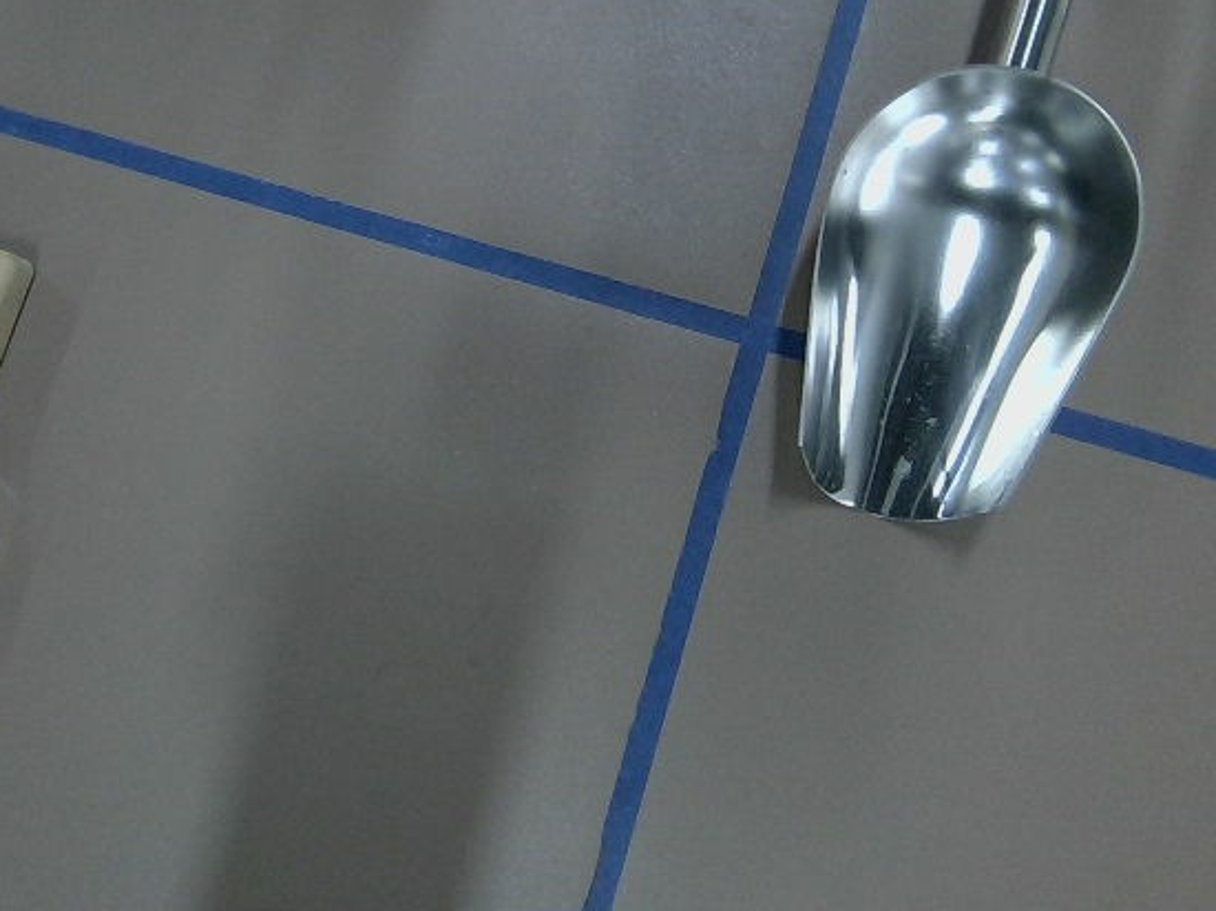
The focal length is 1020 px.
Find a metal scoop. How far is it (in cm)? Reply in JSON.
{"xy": [978, 242], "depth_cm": 32.3}
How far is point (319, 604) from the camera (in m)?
0.357
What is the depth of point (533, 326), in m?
0.365
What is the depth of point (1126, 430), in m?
0.349
